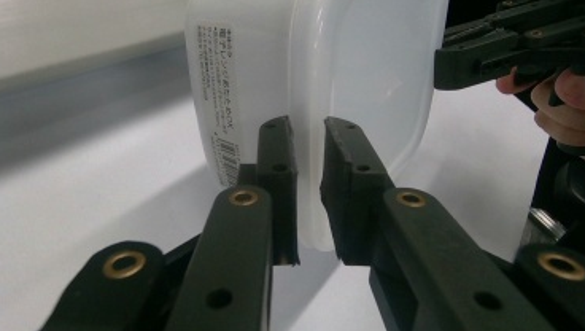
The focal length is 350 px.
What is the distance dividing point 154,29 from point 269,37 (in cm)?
15.1

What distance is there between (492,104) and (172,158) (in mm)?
407

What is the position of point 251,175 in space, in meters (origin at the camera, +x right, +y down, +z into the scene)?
(-0.011, 0.003, 0.092)

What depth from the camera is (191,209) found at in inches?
7.50

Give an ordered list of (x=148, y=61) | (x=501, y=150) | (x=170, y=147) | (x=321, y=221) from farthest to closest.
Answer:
(x=501, y=150) > (x=148, y=61) > (x=170, y=147) > (x=321, y=221)

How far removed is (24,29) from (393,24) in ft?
0.66

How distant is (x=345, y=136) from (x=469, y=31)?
0.14m

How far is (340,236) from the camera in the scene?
91mm

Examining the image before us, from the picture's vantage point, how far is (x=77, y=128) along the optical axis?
0.19 m

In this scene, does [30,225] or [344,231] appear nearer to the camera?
[344,231]

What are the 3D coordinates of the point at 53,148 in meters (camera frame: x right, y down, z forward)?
(-0.124, -0.009, 0.174)

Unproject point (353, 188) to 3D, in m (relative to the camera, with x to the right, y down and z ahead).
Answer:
(0.015, 0.006, 0.084)

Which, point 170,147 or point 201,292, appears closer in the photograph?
point 201,292

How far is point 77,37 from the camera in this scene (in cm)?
20.0

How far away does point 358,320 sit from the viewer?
0.20 metres

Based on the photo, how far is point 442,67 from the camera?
7.12 inches

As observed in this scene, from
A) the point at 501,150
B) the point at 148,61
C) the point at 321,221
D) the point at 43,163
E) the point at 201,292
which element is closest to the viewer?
the point at 201,292

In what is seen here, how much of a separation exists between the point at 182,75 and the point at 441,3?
16.8 centimetres

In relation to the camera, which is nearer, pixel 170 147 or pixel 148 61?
pixel 170 147

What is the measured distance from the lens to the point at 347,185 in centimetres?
8.6

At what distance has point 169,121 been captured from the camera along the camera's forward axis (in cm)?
21.5

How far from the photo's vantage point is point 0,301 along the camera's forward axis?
13.4 cm

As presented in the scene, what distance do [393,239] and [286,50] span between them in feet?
0.25
